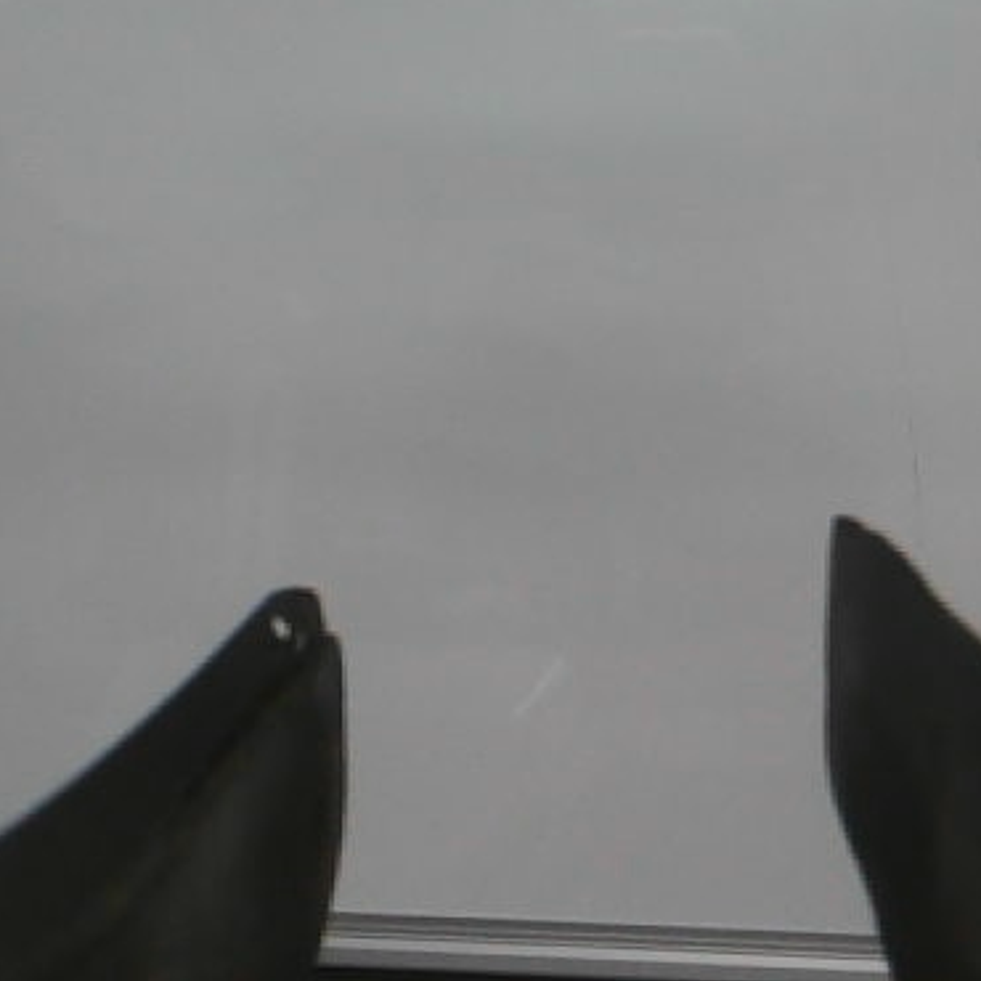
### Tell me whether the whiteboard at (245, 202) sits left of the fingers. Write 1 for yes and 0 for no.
1

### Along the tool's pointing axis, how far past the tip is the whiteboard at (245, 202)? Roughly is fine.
0.27 m

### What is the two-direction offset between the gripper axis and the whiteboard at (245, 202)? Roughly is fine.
left: 0.10 m, then down: 0.03 m

